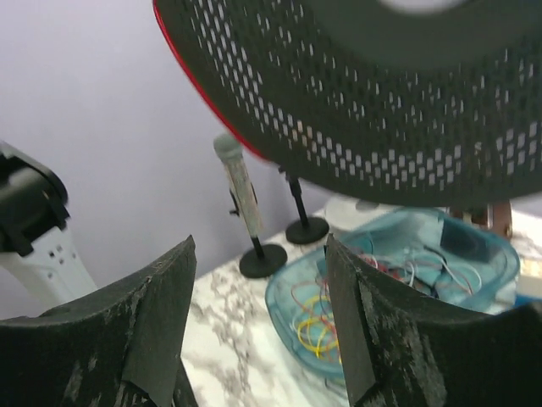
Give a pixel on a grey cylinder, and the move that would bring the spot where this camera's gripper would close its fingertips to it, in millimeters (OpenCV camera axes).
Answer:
(238, 183), offset (-57, -59, 452)

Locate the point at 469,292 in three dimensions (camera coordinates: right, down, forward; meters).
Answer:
(0.319, 0.142, 0.534)

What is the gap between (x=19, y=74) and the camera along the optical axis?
0.564 meters

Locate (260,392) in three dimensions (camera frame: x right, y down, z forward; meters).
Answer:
(-0.019, 0.281, 0.496)

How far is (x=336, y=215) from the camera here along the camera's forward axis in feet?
2.428

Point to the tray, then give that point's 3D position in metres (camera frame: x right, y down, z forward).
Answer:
(289, 301), at (0.029, 0.172, 0.596)

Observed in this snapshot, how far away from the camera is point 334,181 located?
0.137 meters

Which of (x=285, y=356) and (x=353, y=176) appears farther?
(x=285, y=356)

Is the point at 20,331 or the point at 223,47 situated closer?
the point at 20,331

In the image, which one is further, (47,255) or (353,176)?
(47,255)

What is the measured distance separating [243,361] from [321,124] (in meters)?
0.523

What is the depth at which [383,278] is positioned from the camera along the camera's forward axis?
98 mm

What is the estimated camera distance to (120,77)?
2.088 feet

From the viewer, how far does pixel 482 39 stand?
0.323 ft

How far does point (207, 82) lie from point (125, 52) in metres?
0.610

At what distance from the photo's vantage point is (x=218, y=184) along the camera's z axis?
79.1cm

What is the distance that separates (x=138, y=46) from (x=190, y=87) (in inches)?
4.83

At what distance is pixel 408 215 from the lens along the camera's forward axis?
0.659 meters

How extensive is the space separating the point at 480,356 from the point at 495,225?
64.3 cm
